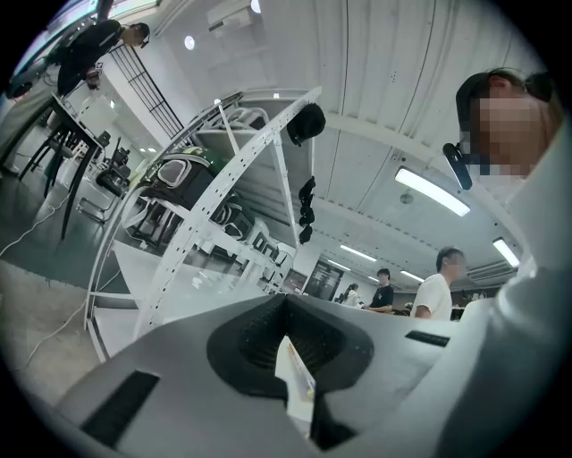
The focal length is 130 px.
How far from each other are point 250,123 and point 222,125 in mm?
160

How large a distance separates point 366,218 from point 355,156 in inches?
65.58

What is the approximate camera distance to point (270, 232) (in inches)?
78.20

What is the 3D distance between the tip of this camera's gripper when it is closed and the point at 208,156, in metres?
0.588

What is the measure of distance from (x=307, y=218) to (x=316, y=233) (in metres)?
3.842

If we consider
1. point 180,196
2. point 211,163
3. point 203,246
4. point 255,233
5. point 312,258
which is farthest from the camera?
point 312,258

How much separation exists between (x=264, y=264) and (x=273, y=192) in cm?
51.2

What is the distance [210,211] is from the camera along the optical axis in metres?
0.350

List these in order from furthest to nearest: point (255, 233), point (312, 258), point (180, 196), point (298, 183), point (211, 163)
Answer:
point (312, 258) > point (298, 183) > point (255, 233) > point (211, 163) > point (180, 196)

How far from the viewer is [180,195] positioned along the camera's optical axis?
1.347ft

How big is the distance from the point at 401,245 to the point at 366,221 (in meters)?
1.381

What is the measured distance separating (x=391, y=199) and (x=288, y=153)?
2218 millimetres

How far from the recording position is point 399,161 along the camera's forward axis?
4.781 feet

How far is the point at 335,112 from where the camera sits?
1.366 meters

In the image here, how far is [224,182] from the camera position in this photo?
0.357 metres

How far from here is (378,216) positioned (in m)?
2.731

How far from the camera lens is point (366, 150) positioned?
5.340 feet

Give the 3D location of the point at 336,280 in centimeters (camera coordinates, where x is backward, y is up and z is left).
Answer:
(-521.3, -212.4, -213.2)

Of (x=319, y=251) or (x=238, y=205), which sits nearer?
(x=238, y=205)

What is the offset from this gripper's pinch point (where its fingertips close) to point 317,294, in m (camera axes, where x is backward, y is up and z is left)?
(-5.006, -2.618, -1.322)

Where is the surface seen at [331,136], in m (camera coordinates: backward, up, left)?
(-1.720, 1.385, -0.684)

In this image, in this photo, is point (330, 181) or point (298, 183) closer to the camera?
point (298, 183)

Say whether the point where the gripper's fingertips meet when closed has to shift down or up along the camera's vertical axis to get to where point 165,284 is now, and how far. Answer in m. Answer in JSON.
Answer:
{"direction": "down", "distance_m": 0.096}

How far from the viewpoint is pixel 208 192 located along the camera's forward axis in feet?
1.093

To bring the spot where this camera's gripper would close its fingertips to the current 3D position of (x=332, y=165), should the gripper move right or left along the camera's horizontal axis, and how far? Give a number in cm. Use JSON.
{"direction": "right", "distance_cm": 85.0}

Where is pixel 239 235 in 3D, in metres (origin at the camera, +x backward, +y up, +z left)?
(-0.645, -0.031, 0.227)

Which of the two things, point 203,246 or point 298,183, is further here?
point 203,246
